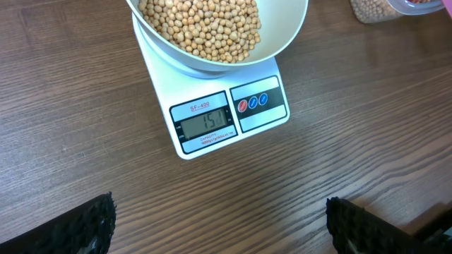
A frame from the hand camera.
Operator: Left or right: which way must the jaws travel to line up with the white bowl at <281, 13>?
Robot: right
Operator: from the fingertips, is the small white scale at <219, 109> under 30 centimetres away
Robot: yes
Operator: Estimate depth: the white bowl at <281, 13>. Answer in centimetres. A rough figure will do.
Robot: roughly 23 centimetres
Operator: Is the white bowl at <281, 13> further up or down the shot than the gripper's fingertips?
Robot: up
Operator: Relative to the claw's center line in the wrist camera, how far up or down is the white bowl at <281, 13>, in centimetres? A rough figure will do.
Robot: up: 7 centimetres
